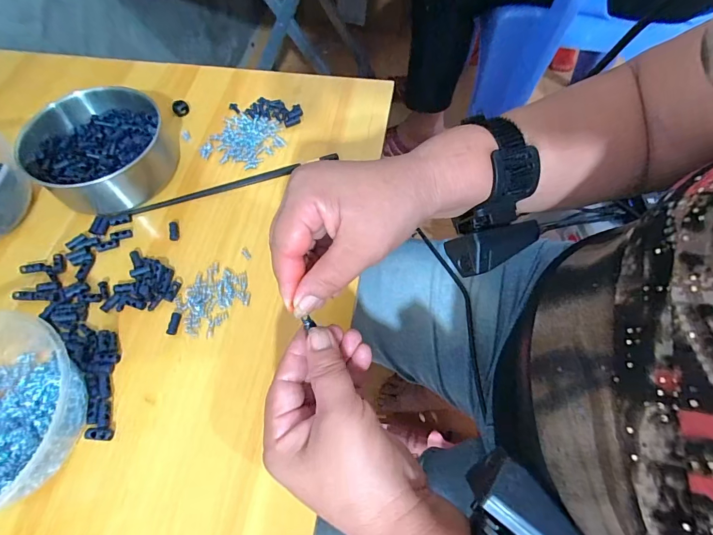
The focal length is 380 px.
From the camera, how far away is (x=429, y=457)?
1.238 feet

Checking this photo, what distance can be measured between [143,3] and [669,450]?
1010 millimetres

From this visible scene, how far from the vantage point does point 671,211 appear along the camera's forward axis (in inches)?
7.94

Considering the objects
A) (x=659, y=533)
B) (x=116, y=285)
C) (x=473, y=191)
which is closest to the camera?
(x=659, y=533)

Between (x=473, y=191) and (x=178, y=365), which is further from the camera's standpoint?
(x=178, y=365)

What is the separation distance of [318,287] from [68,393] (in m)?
0.212

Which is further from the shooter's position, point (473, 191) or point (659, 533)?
point (473, 191)

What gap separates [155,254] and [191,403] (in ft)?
0.475

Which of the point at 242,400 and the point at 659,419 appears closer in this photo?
the point at 659,419

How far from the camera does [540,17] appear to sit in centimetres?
63.2

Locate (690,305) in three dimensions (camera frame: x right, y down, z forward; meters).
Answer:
(0.149, 0.017, 0.170)

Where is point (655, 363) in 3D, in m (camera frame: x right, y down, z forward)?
(0.144, 0.046, 0.184)

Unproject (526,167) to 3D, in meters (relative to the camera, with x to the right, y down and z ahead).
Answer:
(0.109, -0.064, 0.245)

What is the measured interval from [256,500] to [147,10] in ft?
3.002

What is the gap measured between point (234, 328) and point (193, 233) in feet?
0.349

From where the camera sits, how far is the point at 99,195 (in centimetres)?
37.3

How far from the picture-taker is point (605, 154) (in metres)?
0.252

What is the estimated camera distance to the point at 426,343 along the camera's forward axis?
1.326 feet

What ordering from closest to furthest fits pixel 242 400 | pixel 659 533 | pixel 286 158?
pixel 659 533
pixel 242 400
pixel 286 158

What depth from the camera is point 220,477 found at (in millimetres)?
268

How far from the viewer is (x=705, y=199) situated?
18.3 centimetres

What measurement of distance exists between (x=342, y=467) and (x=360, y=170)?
0.512ft

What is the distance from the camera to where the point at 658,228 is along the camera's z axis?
20.6cm
